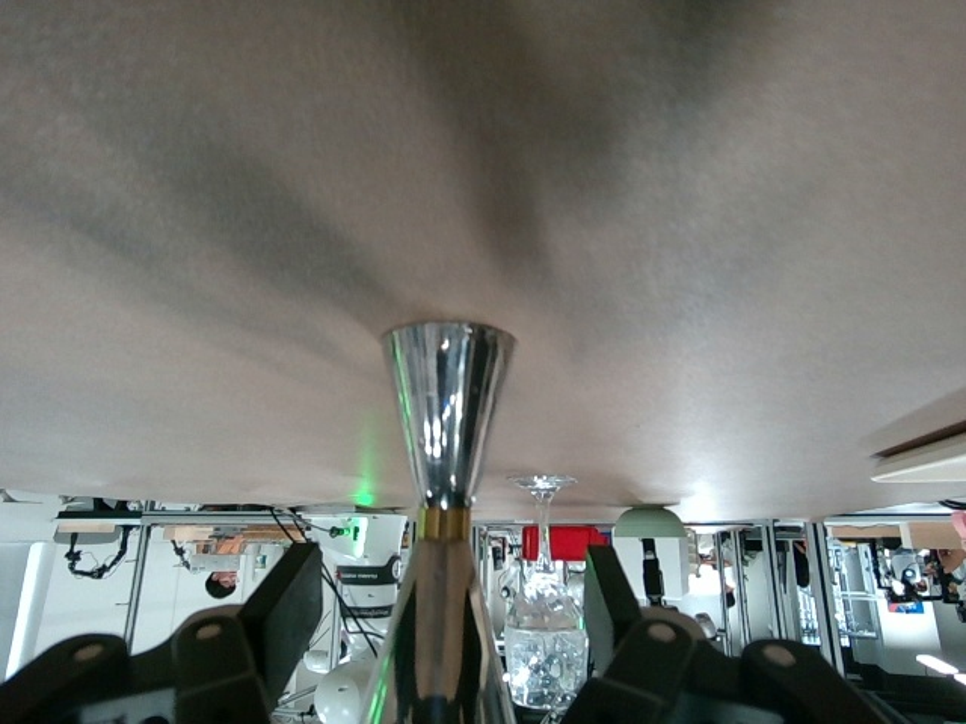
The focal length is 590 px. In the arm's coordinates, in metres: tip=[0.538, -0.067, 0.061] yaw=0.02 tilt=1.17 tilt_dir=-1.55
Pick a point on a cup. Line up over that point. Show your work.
Cup: at (446, 414)
Spot straight below the gripper: (452, 354)
Offset right in the image: about -0.001 m
Offset up in the image: about 0.016 m (measured parallel to the ground, though from here the point appears below the landing spot)
Image right, in the arm's axes = (cos(yaw), sin(yaw)) = (cos(0.02), sin(0.02)) = (1.000, 0.020)
Image up, in the arm's axes = (-sin(yaw), cos(yaw)) = (-0.020, 1.000)
Move = offset right * image right + offset up * image up = -0.001 * (1.000, 0.020) + 0.016 * (-0.020, 1.000) = (-0.001, 0.016) m
New position = tip + move = (0.538, -0.067) + (-0.001, 0.016) = (0.537, -0.051) m
Length of the move = sqrt((-0.001)^2 + 0.016^2) = 0.016 m
Already lined up (within 0.02 m)? 0.016 < 0.02, so yes
